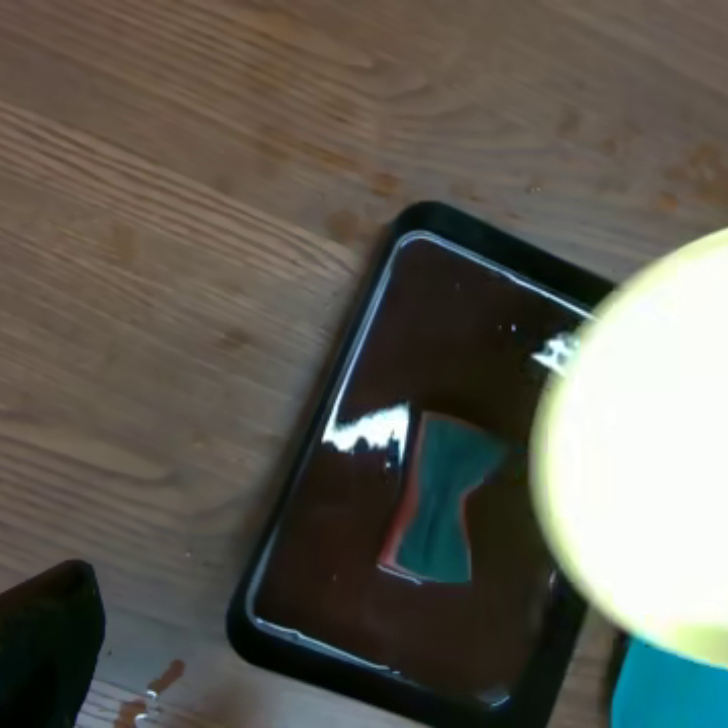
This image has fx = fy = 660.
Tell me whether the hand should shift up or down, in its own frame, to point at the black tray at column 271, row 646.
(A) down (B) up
(A)
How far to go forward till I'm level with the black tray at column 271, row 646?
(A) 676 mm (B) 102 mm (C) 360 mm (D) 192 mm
(D)
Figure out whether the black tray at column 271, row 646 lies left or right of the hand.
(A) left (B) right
(A)
